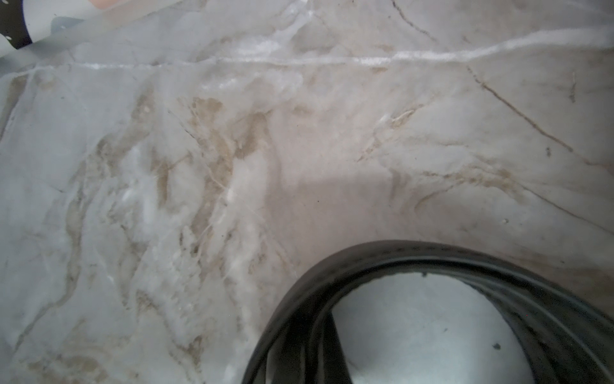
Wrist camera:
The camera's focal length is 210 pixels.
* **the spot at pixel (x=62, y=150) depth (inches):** 4.7
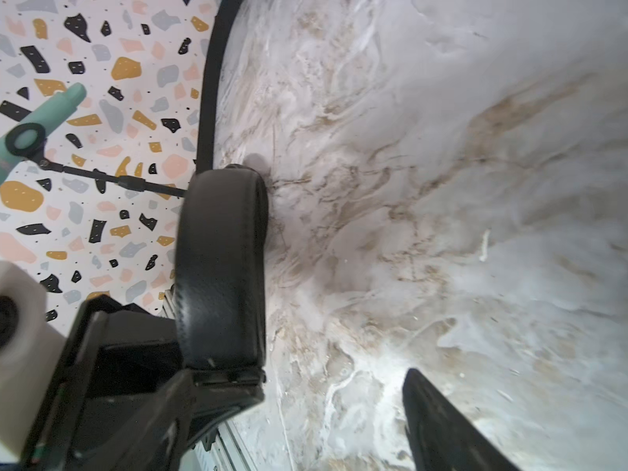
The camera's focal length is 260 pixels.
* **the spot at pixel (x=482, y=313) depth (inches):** 6.6
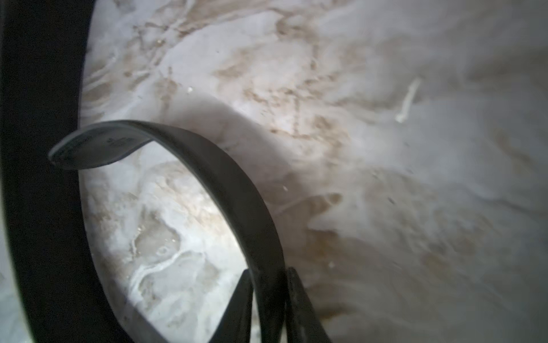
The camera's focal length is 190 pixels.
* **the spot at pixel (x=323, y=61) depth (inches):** 3.6
